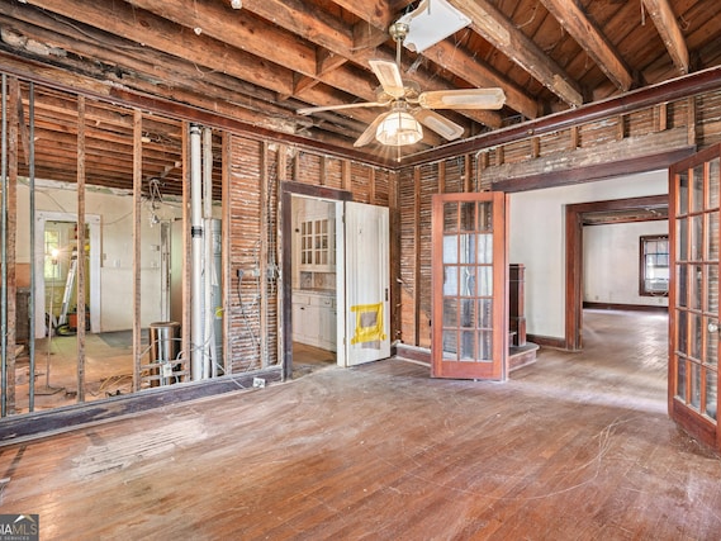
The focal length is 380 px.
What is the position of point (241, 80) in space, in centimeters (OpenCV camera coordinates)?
(-112, -178, 356)

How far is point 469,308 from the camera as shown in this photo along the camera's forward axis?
440cm

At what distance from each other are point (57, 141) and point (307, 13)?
4189 millimetres

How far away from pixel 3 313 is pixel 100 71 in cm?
208

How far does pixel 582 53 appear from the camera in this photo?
321 cm

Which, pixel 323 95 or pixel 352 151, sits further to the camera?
pixel 352 151

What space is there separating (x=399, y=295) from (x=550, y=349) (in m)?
2.65

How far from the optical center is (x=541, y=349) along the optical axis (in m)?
6.00

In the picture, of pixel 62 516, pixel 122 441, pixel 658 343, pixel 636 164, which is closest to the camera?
pixel 62 516

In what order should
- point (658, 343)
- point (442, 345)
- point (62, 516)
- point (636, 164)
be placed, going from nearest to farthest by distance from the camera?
point (62, 516) → point (636, 164) → point (442, 345) → point (658, 343)

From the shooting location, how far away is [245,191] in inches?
162

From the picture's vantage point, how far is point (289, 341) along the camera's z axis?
440 cm

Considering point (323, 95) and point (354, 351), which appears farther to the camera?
point (354, 351)

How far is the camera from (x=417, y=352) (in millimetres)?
5220

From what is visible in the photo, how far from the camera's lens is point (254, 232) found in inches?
165

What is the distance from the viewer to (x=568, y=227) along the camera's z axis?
6.07 m

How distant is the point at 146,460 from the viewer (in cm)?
255

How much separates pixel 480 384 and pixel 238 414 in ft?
8.35

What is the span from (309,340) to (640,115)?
514 centimetres

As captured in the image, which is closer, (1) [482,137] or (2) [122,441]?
(2) [122,441]

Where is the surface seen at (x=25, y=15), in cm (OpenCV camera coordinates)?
(-222, -169, 253)

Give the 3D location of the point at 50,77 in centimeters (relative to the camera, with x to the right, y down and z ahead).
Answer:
(-248, -154, 305)

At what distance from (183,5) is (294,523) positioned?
3089 millimetres
